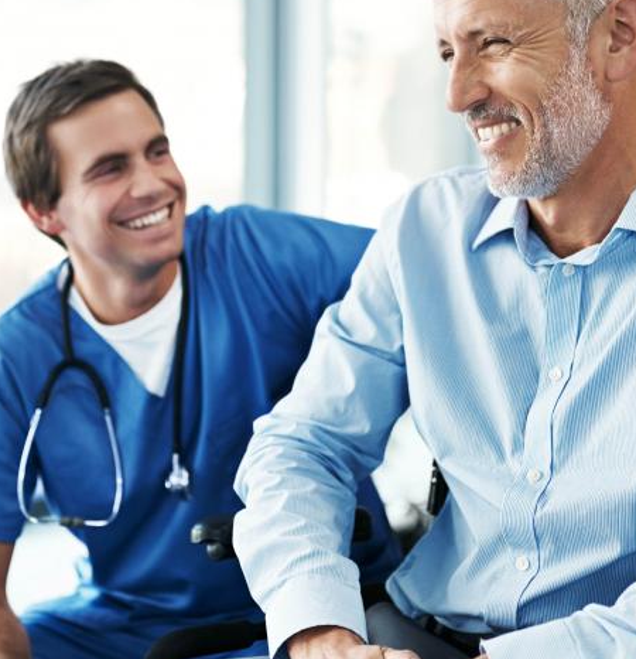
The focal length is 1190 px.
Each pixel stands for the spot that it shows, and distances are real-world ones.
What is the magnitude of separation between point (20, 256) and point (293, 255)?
0.94 m

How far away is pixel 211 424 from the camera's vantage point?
1586 mm

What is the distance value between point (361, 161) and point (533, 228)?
212 centimetres

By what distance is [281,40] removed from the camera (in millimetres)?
3095

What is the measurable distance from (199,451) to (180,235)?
29 cm

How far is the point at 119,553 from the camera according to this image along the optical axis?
163cm

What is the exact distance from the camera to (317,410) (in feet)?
4.48

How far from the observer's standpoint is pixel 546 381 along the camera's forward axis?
124 cm

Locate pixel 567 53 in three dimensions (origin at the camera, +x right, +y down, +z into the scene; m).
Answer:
(0.26, -0.29, 1.24)

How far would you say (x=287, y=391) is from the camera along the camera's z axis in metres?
1.66

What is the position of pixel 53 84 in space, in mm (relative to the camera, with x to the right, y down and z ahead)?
(-369, -342, 1629)

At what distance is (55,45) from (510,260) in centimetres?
148

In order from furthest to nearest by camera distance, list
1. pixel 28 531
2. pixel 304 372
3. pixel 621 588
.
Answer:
pixel 28 531, pixel 304 372, pixel 621 588

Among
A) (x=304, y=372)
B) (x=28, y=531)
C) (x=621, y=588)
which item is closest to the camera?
(x=621, y=588)

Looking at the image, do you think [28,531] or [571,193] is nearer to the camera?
[571,193]

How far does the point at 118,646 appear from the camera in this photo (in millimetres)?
1615

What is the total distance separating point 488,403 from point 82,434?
583mm

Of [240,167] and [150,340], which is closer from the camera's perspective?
[150,340]

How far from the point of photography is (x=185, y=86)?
9.24ft

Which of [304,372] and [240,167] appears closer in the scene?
[304,372]

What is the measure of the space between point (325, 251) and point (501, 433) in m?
0.51

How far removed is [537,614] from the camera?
1.22m

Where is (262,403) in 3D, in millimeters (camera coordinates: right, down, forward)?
(-76, 101, 1610)
